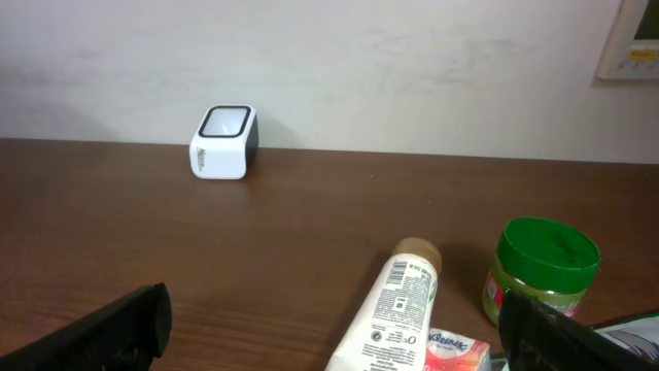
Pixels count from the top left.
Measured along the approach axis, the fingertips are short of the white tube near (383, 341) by 9.7 cm.
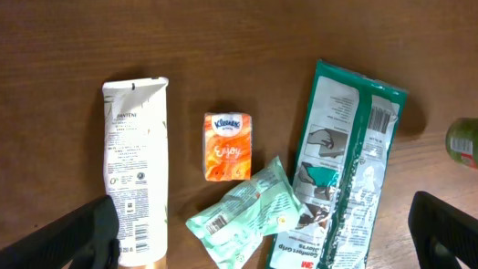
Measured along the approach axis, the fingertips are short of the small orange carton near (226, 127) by 21.8 cm.
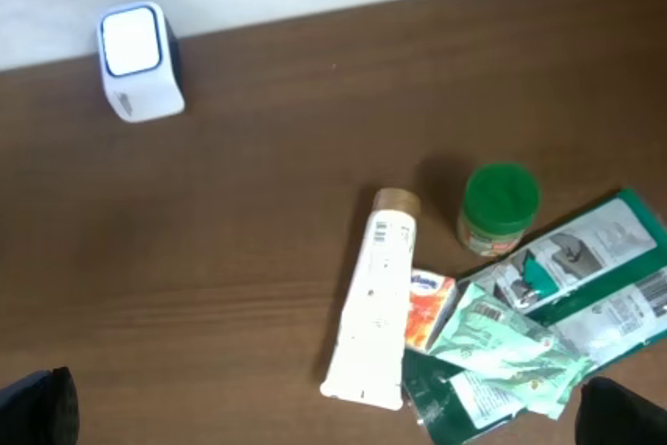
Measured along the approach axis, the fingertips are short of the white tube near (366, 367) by 29.7 cm.
